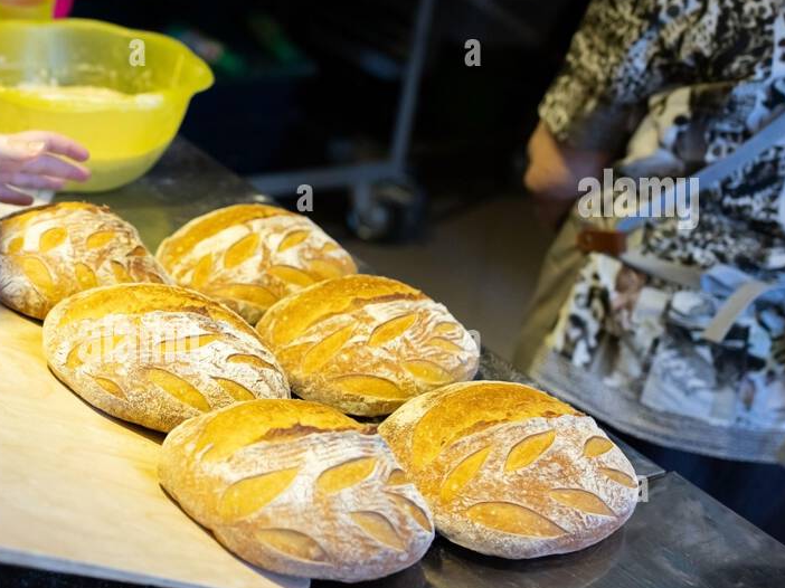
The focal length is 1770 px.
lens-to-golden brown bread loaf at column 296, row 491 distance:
1.37 meters.
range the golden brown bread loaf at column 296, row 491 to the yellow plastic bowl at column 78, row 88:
0.76 meters.
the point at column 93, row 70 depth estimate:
2.00 meters.
